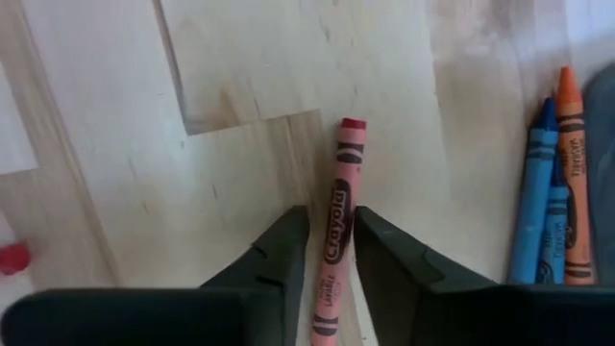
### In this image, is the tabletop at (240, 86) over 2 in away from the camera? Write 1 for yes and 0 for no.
1

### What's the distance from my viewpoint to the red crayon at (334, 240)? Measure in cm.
It's about 10.5 cm away.

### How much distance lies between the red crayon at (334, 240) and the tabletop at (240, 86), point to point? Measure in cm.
It comes to 5.9 cm.

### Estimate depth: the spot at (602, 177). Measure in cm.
Close to 12.5 cm.

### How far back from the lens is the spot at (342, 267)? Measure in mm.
About 107 mm.

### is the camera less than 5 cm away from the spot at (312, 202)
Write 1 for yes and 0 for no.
0

